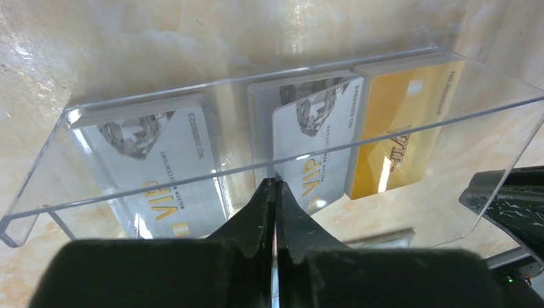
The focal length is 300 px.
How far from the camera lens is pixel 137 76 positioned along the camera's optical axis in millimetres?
126

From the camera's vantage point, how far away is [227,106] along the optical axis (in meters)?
0.15

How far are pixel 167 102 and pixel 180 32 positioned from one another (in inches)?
1.17

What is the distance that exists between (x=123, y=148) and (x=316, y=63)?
0.10m

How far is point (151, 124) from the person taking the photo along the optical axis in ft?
0.41

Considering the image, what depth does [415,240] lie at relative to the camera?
0.983 feet

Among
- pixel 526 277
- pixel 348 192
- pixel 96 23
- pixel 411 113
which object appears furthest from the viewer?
pixel 526 277

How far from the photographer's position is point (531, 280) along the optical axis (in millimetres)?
473

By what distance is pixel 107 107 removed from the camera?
13.0cm

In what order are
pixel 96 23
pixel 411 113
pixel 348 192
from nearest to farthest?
1. pixel 96 23
2. pixel 411 113
3. pixel 348 192

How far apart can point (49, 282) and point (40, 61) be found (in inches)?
4.55

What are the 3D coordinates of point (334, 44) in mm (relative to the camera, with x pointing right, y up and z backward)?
(31, 53, -143)

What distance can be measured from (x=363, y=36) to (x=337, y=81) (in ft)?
0.09

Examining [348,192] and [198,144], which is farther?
[348,192]

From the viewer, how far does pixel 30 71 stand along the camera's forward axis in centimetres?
11.4

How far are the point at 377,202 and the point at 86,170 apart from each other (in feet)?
0.66

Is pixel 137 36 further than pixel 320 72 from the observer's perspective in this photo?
No

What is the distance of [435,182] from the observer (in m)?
0.25

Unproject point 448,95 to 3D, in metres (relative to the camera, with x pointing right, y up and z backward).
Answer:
(0.095, 0.031, -0.158)

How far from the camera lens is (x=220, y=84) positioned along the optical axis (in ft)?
0.46

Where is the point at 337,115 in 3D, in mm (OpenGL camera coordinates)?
(31, 18, -142)

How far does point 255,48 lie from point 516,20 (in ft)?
0.50

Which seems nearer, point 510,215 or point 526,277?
point 510,215
